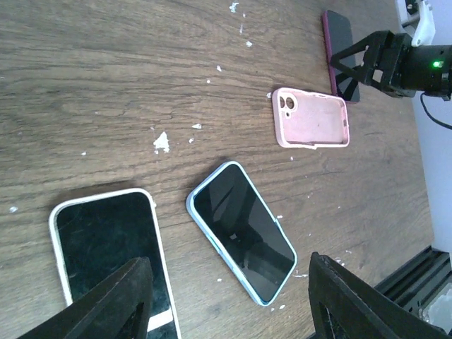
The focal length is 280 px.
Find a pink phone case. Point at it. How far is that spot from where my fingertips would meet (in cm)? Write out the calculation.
Where the fingertips would meet: at (230, 272), depth ≈ 9.5 cm
Pink phone case: at (311, 119), depth ≈ 39.0 cm
Ahead = object depth − fingertip depth = 39.0 − 9.5 = 29.5 cm
Right of the fingertips ≈ 11.7 cm
Down from the fingertips ≈ -10.9 cm
Total distance = √(ahead² + right² + down²) = √(29.5² + 11.7² + (-10.9)²) = 33.6 cm
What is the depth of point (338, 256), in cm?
39.8
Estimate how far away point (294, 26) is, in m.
0.396
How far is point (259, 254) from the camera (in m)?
0.298
